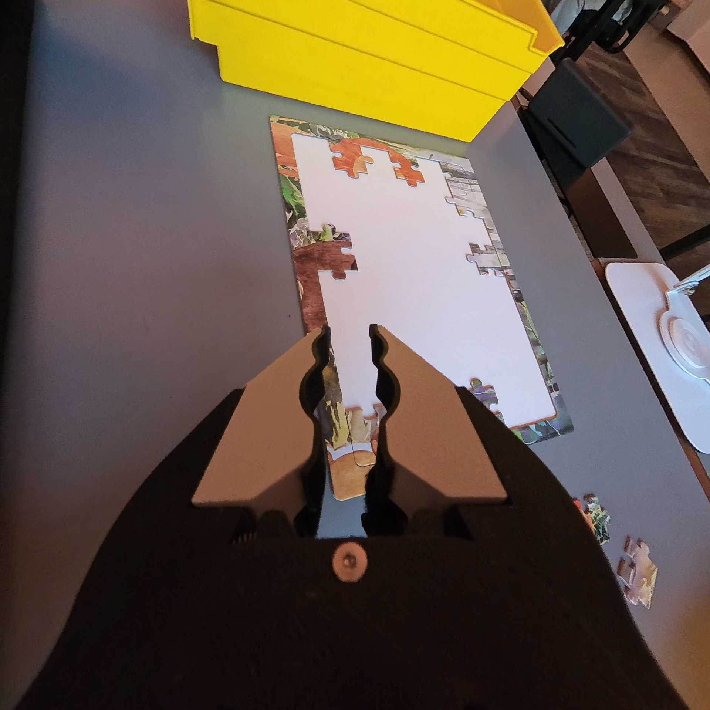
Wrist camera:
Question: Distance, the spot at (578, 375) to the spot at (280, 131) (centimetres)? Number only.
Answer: 34.2

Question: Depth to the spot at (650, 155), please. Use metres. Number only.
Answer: 2.724

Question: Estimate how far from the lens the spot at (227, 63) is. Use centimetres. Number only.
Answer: 23.0

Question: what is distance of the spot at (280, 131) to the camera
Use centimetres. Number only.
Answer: 24.8

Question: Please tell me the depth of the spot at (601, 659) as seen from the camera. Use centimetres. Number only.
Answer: 4.0

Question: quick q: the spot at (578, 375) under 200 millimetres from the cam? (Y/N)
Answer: N

